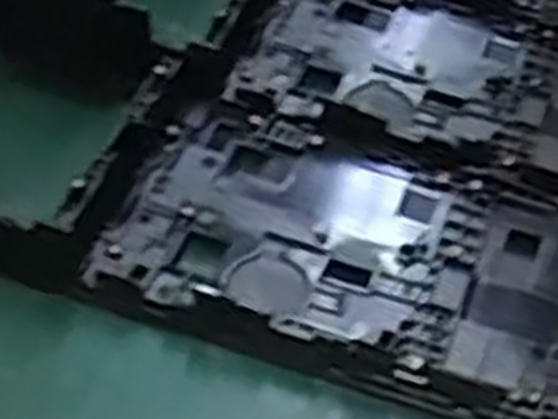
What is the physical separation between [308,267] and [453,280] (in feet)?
0.129

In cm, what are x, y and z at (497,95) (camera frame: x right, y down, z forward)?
(7.0, -3.6, 35.8)

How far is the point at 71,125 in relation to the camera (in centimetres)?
34.8

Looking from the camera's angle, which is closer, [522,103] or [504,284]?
[504,284]

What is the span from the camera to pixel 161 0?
0.391 meters

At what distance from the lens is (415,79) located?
14.20 inches

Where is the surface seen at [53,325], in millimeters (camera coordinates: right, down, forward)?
(-58, 30, 304)

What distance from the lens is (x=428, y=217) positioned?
1.053 ft

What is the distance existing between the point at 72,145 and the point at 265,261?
0.235 feet

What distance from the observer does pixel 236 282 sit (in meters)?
0.306

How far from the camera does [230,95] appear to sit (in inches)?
13.69

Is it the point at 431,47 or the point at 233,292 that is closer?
the point at 233,292

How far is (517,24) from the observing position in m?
0.379

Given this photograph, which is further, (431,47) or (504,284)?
(431,47)

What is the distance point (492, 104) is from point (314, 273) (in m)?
0.089

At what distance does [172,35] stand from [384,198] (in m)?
0.102

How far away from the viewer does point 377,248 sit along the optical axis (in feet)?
1.029

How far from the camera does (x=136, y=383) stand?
296mm

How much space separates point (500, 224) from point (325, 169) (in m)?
0.053

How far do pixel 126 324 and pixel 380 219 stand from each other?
7.4cm

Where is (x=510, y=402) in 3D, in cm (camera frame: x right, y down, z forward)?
(5.7, 4.7, 28.0)
